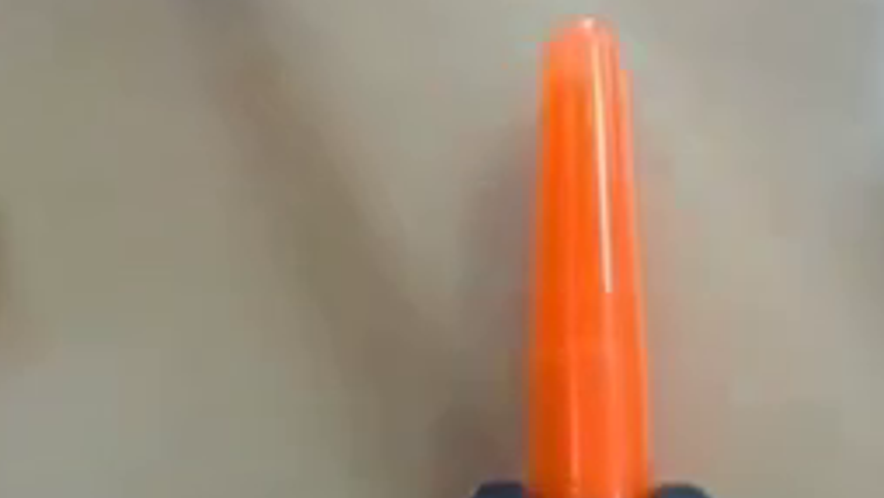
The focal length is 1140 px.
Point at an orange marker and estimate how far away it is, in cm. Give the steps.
Location: (582, 332)
Edge pixels: (527, 399), (648, 394)
Span in the image = √((648 - 527)² + (399 - 394)²) = 121 px
Physical span ≈ 1.3 cm
Depth = focal length · physical span / span in the image = 1140 · 1.3 / 121 = 12.2 cm
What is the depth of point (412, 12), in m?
0.154
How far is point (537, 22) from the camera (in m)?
0.153
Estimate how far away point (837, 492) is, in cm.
11.8
